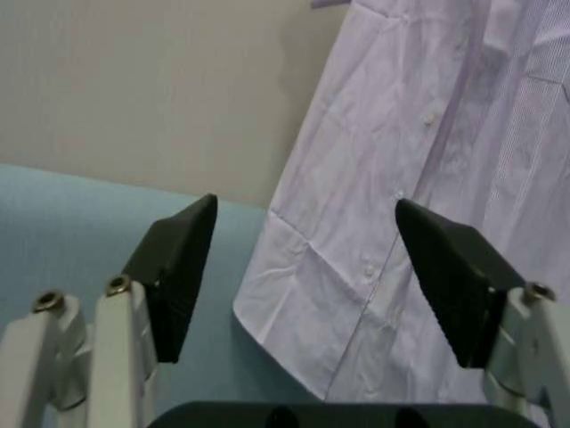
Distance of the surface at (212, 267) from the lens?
around 17.2 inches
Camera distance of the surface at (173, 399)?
around 16.8 inches
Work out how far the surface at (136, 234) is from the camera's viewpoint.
around 14.8 inches
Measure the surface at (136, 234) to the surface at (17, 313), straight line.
around 5.3 inches
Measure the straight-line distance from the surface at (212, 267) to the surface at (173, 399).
around 6.2 inches
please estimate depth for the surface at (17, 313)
around 12.6 inches
